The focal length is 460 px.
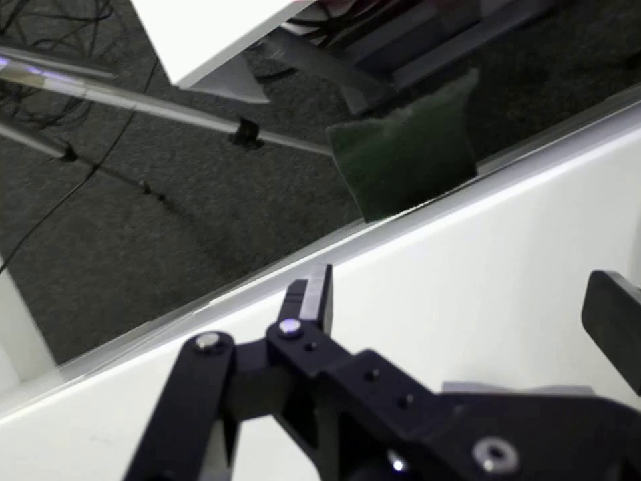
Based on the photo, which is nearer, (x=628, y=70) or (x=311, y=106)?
(x=628, y=70)

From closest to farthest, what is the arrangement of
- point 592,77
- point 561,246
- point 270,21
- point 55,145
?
point 561,246 < point 270,21 < point 55,145 < point 592,77

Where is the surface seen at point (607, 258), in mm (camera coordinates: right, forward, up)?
(135, 206, -9)

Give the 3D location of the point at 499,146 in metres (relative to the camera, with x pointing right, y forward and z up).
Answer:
(0.409, 1.019, 0.215)

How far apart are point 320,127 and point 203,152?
1.176ft

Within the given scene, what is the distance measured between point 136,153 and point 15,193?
536 millimetres

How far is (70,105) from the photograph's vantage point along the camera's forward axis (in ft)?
4.78

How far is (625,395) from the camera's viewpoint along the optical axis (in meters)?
0.21

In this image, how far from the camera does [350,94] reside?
107.6cm

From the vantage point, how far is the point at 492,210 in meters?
0.22

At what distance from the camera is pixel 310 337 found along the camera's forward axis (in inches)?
4.54

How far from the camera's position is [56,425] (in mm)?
357

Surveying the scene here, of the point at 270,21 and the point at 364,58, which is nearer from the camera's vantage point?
the point at 270,21

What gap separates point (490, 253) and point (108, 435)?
29.5 centimetres

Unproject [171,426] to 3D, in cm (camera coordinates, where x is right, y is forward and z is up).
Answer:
(-2.7, 8.7, -3.4)

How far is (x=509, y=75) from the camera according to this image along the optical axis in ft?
3.23

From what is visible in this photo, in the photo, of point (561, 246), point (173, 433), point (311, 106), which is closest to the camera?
point (173, 433)

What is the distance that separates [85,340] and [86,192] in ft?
1.68

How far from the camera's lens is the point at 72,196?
4.994ft

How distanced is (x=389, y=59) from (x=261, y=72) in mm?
372

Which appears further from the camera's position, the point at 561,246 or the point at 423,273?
the point at 423,273

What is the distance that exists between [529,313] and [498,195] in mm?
62

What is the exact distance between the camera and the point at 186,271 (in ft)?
4.64
